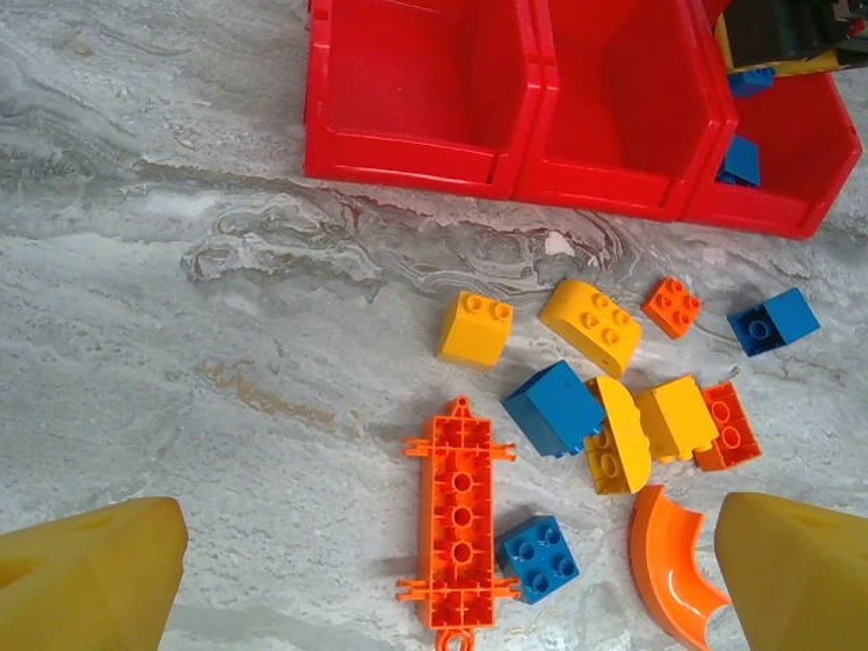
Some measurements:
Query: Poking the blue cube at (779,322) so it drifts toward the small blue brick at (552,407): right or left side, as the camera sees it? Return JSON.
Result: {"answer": "right"}
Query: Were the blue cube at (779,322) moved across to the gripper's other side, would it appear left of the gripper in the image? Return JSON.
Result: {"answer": "yes"}
